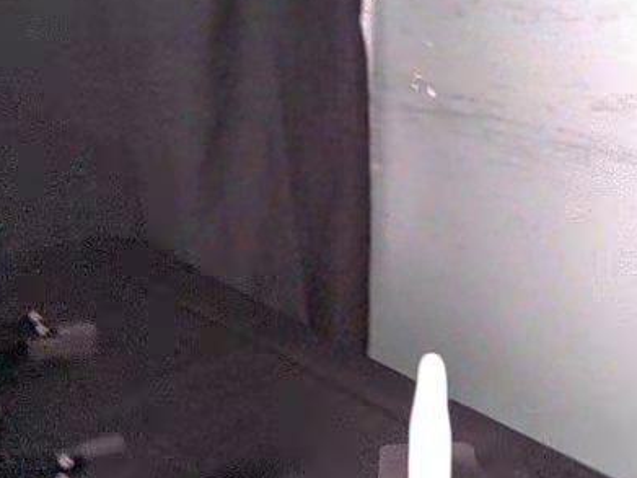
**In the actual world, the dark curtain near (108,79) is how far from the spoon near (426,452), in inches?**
about 28.3in

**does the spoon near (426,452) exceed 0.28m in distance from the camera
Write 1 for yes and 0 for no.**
0

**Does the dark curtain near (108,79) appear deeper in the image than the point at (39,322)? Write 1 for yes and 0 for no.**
1

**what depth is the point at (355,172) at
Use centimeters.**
about 86.7cm

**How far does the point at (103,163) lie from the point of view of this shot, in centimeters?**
about 80.4cm

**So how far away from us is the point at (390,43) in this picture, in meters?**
about 0.828m

